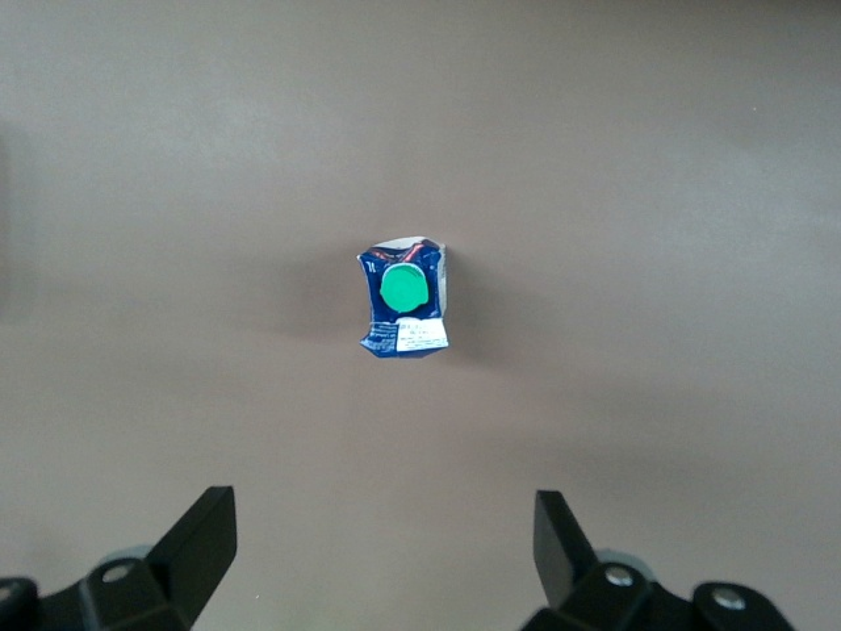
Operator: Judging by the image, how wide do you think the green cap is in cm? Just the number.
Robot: 3.3
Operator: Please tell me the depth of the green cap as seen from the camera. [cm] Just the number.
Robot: 35.2
